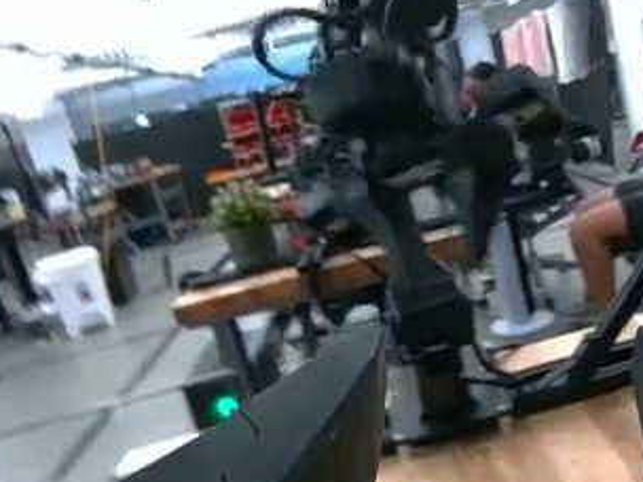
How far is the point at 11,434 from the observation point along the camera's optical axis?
4060 millimetres

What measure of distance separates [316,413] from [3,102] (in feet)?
20.344

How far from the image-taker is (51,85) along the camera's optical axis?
18.627 feet

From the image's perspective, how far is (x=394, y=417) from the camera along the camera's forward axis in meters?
0.746

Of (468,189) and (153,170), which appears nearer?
(468,189)

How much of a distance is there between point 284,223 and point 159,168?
391.0 cm

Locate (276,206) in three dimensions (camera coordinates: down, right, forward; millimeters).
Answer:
(-102, -122, 2073)

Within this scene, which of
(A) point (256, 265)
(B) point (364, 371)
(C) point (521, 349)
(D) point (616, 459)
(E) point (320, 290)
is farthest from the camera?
(A) point (256, 265)

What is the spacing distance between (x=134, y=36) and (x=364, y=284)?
4358 millimetres

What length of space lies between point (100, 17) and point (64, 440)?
10.685 ft

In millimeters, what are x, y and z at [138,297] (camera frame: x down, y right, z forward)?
(460, -1453, 6017)

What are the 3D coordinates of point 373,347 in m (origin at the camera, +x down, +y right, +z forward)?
(0.015, 0.007, 0.095)

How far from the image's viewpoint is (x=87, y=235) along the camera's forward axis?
19.386ft

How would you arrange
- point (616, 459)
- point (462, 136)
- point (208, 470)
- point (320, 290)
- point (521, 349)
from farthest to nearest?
point (320, 290)
point (521, 349)
point (616, 459)
point (462, 136)
point (208, 470)

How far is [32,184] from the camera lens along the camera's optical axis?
19.148ft

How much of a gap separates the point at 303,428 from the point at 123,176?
5.948 m

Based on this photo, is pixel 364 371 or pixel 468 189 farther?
pixel 468 189

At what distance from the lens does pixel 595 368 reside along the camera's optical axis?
70.1 cm

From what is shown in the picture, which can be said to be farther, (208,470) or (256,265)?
(256,265)

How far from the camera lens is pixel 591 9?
4627 millimetres

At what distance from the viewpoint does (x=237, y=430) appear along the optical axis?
0.073m

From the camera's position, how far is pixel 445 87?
44.5 centimetres

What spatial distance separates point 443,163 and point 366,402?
1.153 feet
